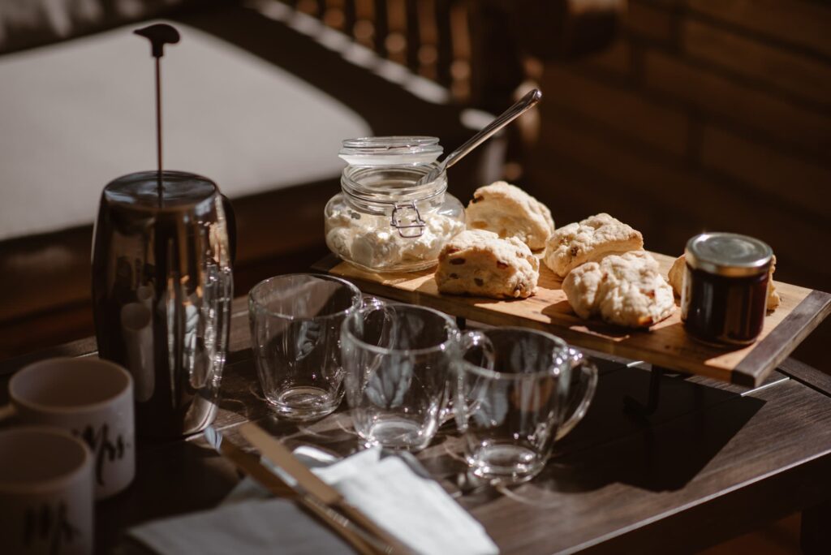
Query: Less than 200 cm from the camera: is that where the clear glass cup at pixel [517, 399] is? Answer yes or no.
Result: yes
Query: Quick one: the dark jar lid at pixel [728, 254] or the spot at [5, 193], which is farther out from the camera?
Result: the spot at [5, 193]
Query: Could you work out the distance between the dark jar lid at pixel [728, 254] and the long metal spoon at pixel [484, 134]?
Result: 22.2 cm
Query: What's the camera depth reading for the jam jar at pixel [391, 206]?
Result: 118.3 cm
